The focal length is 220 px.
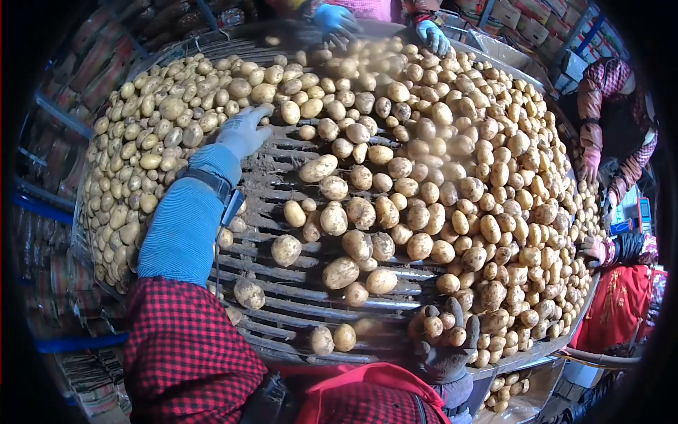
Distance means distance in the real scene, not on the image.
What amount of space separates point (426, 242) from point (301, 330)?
28.7 cm

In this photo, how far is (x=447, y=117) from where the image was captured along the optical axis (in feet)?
1.32

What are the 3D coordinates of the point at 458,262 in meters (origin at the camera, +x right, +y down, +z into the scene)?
(0.227, 0.090, 0.378)

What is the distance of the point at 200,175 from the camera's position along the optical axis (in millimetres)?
269

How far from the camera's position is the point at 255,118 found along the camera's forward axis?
365 mm

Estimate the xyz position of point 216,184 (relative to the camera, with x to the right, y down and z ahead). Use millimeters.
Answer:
(-190, -48, 285)

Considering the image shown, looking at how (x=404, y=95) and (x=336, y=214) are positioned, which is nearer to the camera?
(x=336, y=214)

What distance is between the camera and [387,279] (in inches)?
14.11

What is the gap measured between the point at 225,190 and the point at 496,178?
49.8 cm

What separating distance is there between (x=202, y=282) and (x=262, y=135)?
0.983 feet

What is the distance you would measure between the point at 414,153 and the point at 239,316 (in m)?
0.47

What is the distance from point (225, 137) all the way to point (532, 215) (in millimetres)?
681

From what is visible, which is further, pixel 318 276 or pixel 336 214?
pixel 318 276

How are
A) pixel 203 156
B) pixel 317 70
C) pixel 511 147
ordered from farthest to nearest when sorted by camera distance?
pixel 317 70 → pixel 511 147 → pixel 203 156

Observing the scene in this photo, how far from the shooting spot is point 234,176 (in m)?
0.32

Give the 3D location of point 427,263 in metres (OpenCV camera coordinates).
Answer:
(0.169, 0.093, 0.406)

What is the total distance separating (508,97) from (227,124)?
721 mm

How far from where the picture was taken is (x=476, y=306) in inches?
14.30

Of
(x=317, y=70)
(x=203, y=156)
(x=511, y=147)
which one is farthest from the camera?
(x=317, y=70)

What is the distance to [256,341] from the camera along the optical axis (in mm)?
357

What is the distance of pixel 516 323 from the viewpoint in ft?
1.22

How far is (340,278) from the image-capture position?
1.162ft
